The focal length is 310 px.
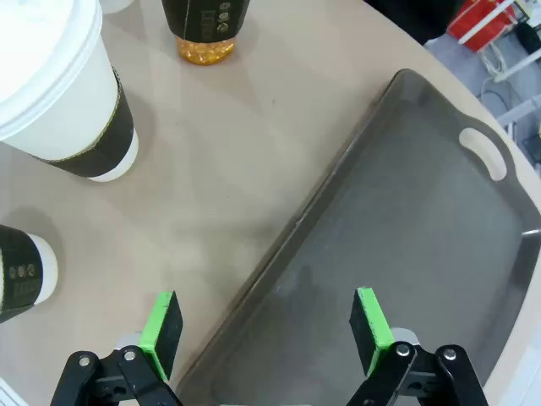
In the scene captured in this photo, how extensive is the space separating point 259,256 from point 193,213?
0.065 meters

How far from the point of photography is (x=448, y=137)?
0.299 meters

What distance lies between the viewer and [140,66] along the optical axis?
0.824 ft

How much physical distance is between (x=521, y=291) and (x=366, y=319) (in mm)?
317

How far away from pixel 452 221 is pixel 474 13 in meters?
1.923

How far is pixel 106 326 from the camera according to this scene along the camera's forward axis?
21.8 cm

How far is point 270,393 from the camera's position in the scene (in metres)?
0.232

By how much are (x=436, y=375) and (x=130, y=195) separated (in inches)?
9.50

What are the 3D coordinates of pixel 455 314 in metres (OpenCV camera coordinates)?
(0.196, 0.109, 0.274)

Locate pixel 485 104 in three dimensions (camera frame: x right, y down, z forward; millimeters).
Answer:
(1370, -688, 1538)

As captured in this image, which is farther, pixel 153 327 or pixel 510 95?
pixel 510 95

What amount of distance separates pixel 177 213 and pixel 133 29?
20.2 centimetres

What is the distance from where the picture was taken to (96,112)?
0.136 meters

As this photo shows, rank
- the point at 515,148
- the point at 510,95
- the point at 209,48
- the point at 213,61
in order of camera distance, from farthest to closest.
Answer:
the point at 510,95 > the point at 515,148 > the point at 213,61 > the point at 209,48

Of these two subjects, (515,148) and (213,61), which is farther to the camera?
(515,148)

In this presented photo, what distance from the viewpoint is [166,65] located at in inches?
10.07

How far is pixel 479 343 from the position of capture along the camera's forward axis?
275mm

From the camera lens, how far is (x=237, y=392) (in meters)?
0.227

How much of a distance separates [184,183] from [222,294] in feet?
0.314

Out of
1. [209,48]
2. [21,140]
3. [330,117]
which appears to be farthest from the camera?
[330,117]

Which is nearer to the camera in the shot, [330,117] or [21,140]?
[21,140]

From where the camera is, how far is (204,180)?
0.249m

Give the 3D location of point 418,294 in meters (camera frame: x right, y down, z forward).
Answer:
(0.143, 0.081, 0.268)
